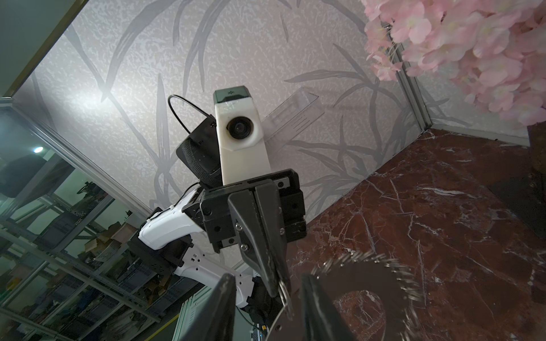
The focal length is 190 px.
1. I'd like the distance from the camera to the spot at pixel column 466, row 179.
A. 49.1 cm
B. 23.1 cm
A.
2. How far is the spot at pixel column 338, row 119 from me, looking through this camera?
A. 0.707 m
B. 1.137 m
A.
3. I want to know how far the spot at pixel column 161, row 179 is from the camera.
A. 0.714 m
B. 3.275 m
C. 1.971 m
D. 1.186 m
A.
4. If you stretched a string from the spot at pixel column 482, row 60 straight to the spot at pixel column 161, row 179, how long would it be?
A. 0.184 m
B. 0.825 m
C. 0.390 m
B.
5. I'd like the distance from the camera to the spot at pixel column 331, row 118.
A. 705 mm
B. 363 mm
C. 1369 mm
A.
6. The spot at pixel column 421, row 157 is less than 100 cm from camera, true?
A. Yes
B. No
A.
